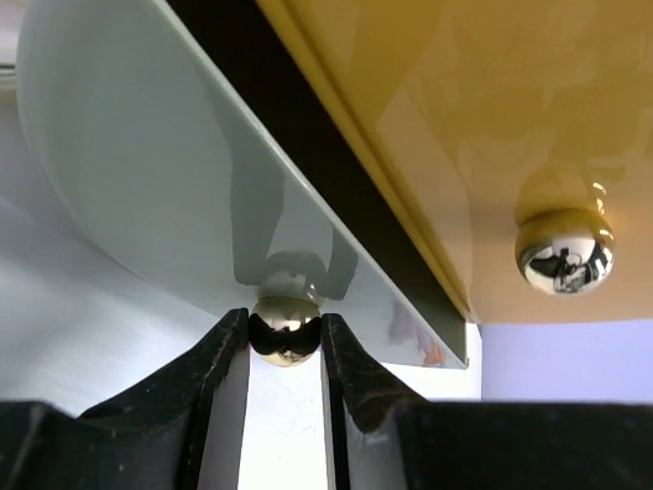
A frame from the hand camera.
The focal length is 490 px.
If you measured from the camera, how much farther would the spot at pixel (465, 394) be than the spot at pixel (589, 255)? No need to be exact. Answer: 64 centimeters
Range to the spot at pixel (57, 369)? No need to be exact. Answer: 14 centimeters
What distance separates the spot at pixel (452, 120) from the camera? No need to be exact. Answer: 9 centimeters
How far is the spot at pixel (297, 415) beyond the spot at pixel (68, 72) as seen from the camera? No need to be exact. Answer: 19 centimeters
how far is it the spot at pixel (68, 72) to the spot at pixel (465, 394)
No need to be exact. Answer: 78 centimeters
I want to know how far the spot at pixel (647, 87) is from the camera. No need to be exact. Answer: 8 centimeters
